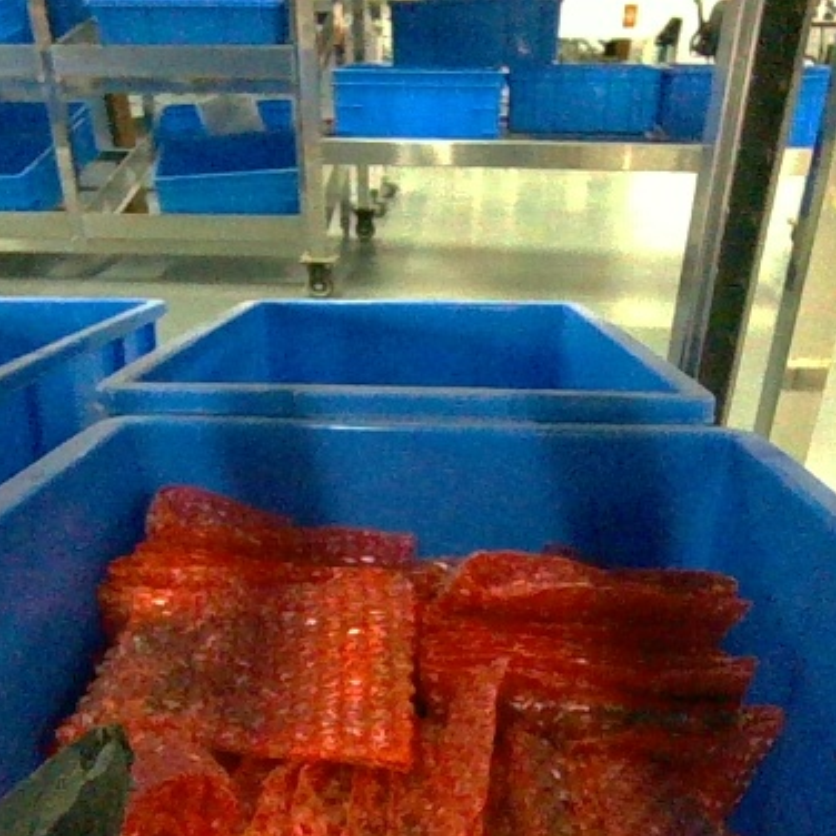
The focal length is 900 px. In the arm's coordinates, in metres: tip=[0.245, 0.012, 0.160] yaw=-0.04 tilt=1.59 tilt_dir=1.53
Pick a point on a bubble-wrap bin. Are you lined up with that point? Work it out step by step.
Bubble-wrap bin: pixel (407, 777)
Going straight down, the gripper lands: below the picture
Offset right in the picture ≈ -0.007 m
Offset up in the picture ≈ 0.169 m
Picture right, in the arm's axes = (cos(yaw), sin(yaw)) = (cos(-0.04), sin(-0.04)) = (0.999, -0.040)
Picture up, in the arm's axes = (-sin(yaw), cos(yaw)) = (0.040, 0.999)
Move = offset right × picture right + offset up × picture up = -0.007 × (0.999, -0.040) + 0.169 × (0.040, 0.999) = (0.000, 0.169) m
Goal = tip + move = (0.245, 0.012) + (0.000, 0.169) = (0.245, 0.181) m
Distance to move = √(0.000² + 0.169²) = 0.169 m
Lined up (within 0.02 m)? 0.169 ≥ 0.02, so no
